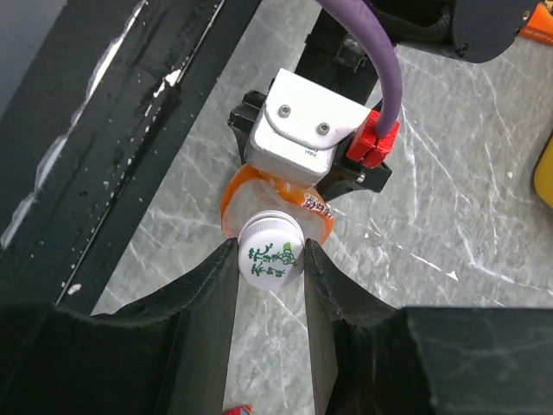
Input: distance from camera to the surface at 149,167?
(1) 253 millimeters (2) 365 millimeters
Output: (2)
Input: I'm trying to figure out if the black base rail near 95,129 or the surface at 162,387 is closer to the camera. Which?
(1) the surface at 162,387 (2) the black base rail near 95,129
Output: (1)
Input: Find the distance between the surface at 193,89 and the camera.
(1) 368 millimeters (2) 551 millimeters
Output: (1)
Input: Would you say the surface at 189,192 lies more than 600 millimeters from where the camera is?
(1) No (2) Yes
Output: (1)
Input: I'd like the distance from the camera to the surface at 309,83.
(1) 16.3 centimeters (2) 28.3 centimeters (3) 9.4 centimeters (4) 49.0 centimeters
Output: (1)
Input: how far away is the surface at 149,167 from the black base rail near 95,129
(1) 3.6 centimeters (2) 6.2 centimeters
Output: (2)
